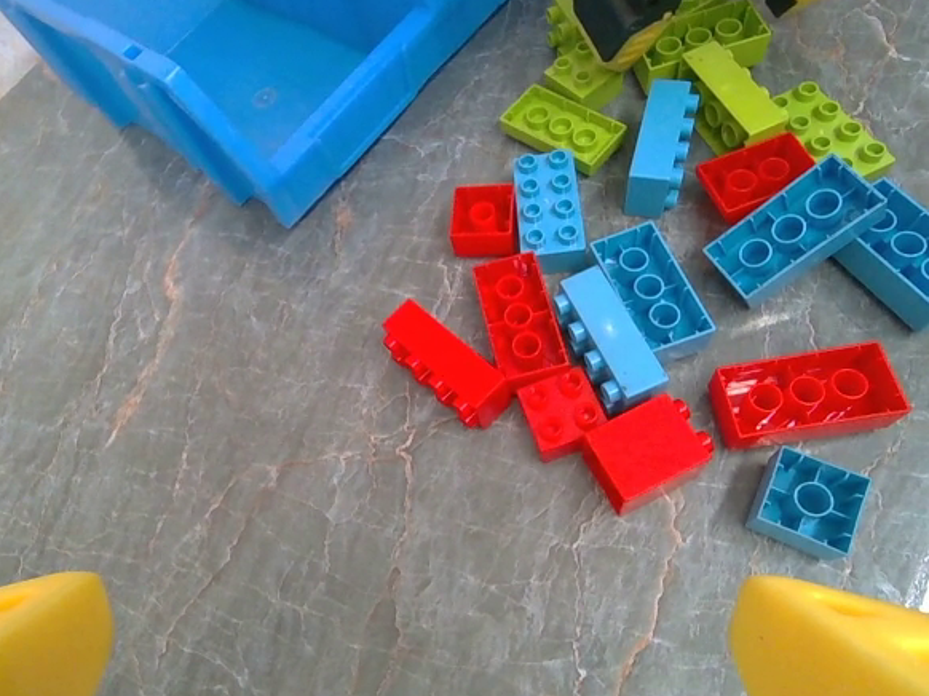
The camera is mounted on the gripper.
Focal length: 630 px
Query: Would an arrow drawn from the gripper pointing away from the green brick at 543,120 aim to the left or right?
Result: Left
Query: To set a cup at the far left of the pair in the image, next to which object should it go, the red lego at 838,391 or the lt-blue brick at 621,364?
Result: The lt-blue brick
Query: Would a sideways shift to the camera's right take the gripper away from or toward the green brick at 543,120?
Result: Toward
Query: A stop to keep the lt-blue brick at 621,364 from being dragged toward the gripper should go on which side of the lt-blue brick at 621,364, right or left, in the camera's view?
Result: Left
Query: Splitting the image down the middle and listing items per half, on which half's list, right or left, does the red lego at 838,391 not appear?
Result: Left
